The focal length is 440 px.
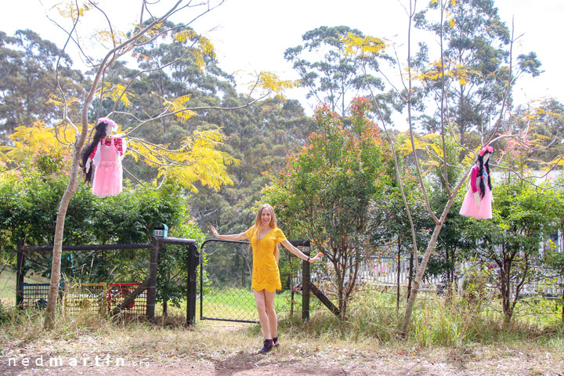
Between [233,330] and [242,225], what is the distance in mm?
15126

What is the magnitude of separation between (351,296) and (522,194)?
2685 millimetres

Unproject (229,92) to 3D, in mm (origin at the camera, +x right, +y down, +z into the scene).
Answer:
(-3165, -5831, 26469)

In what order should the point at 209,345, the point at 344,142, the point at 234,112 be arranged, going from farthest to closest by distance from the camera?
1. the point at 234,112
2. the point at 344,142
3. the point at 209,345

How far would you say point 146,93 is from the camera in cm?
2464

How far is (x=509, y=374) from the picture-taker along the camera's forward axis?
12.7 ft

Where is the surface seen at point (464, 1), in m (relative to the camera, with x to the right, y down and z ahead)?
(9.32, -9.52, 22.30)

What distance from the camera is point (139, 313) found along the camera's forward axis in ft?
19.0

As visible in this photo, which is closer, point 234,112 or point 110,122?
point 110,122

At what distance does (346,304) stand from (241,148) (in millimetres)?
19354

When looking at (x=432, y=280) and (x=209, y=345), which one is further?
(x=432, y=280)

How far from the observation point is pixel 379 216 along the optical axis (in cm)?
618

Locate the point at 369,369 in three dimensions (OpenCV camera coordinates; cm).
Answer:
(79, 164, 394)

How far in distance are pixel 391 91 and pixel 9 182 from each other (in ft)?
72.2

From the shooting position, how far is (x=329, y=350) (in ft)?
14.7

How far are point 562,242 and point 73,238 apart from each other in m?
7.33

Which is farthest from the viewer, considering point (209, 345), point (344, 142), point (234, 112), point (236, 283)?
point (234, 112)

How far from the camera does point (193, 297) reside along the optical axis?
20.2 ft

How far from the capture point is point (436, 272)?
648cm

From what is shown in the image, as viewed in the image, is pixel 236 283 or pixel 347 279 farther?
pixel 236 283

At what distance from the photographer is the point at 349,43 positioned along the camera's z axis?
16.7 feet

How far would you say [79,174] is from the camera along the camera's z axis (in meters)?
5.25

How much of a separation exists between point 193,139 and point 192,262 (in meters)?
2.20
